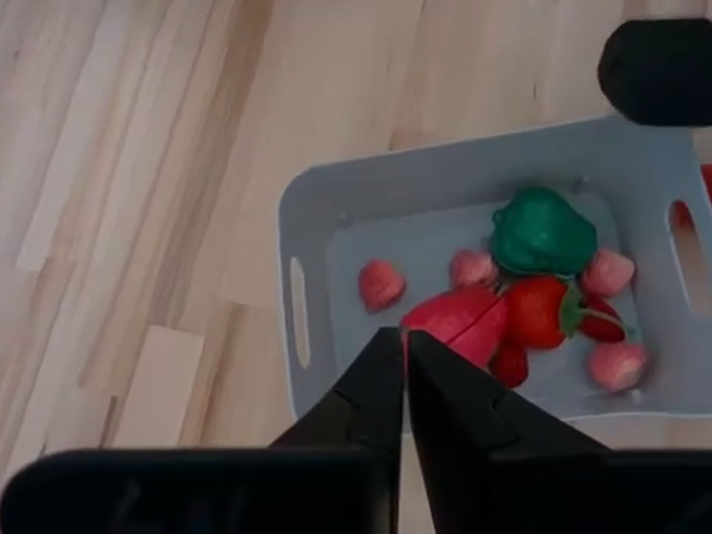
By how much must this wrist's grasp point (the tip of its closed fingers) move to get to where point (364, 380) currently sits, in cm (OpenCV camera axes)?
(-1.0, -0.2, -3.1)

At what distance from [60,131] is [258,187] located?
6.82 inches

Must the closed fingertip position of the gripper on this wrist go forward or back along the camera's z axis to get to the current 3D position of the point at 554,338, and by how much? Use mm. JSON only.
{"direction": "forward", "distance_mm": 144}

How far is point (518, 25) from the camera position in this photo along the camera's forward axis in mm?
335

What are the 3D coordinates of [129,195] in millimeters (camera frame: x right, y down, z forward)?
(-164, -52, 349)

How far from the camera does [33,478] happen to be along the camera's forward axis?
0.035 metres

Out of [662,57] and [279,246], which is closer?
[662,57]

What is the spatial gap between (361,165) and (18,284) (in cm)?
27.3

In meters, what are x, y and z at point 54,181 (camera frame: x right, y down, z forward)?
(-0.227, -0.064, 0.361)

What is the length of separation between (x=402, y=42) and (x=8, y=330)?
348mm

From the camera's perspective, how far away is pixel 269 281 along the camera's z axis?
0.318 metres

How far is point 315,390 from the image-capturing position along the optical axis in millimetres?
244

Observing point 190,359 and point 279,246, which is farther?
point 190,359

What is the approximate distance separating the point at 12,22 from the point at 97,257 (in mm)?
234

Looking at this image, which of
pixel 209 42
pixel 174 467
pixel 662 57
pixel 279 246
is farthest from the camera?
pixel 209 42

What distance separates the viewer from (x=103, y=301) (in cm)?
33.2

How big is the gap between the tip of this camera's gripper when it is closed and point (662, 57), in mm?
165

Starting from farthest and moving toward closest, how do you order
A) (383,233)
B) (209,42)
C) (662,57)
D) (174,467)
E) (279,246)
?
(209,42), (383,233), (279,246), (662,57), (174,467)

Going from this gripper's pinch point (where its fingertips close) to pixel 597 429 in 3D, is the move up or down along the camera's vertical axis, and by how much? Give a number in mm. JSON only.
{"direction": "down", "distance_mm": 72}

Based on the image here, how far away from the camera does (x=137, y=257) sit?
33.6 cm

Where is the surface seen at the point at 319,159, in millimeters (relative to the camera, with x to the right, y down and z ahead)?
(-25, -74, 332)

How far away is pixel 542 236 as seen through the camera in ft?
0.836

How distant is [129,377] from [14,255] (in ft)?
0.441

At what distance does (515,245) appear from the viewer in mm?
261

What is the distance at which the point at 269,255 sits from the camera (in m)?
0.322

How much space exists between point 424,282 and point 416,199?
0.052m

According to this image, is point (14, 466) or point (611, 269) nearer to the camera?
point (611, 269)
